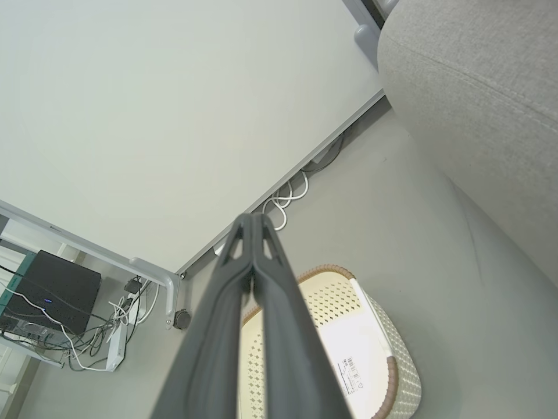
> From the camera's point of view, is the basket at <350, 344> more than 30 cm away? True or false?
True
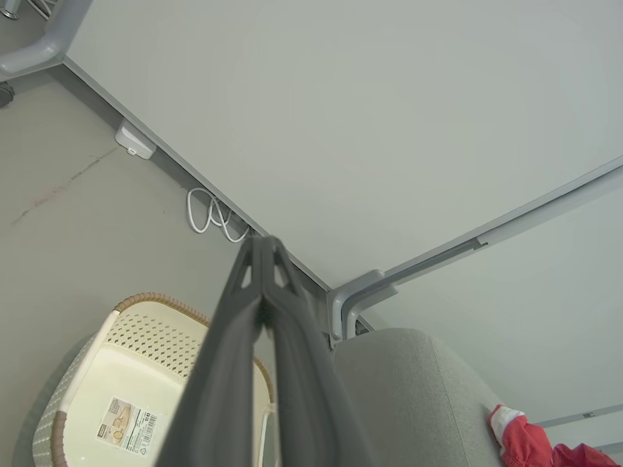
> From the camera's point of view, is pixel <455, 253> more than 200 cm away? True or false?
False
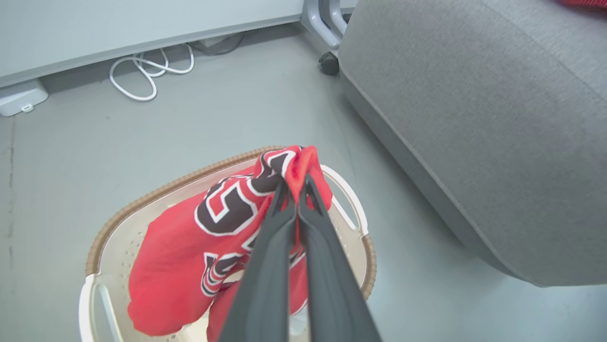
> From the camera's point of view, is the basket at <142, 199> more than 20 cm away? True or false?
True
